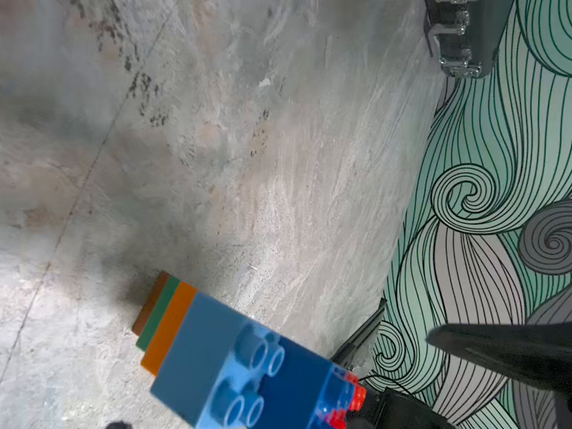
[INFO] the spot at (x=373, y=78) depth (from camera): 366 millimetres
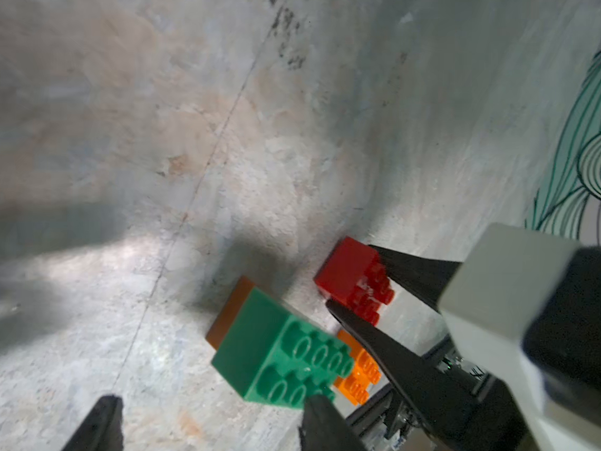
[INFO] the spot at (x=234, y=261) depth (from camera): 151 millimetres
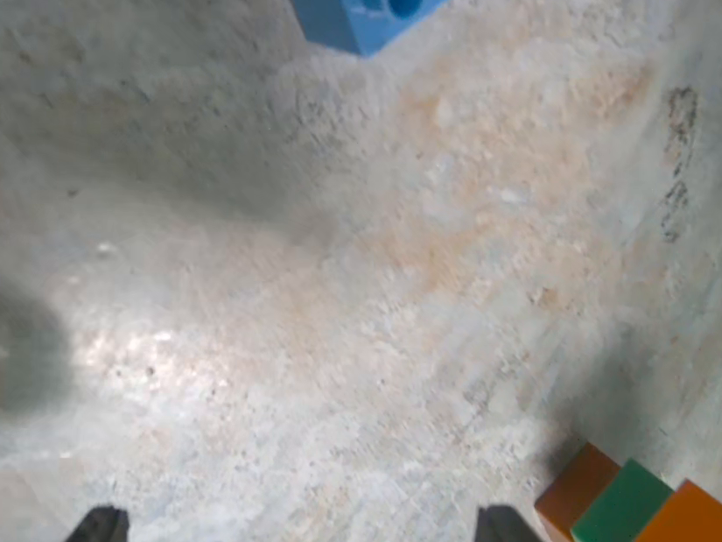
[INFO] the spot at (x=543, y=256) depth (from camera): 178 millimetres
